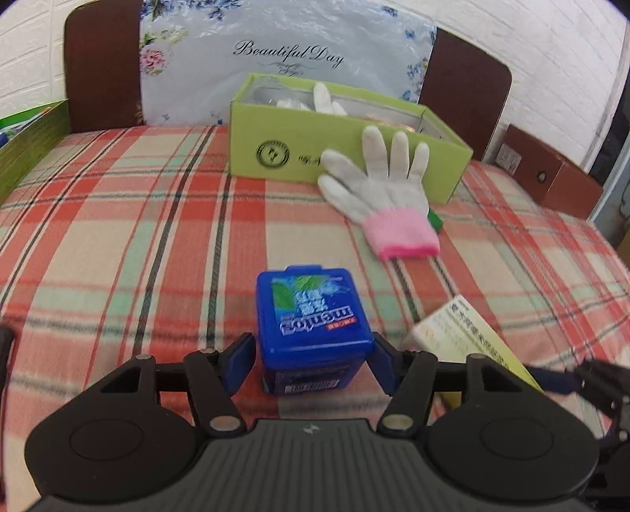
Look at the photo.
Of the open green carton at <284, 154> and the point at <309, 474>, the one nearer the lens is the point at <309, 474>.
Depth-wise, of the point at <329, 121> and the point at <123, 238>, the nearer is the point at <123, 238>.
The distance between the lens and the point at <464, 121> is 475 millimetres.
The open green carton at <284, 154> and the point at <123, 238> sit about 178 millimetres from each other.
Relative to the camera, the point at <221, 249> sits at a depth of 233 millimetres.
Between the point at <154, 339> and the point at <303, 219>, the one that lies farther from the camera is the point at <303, 219>.
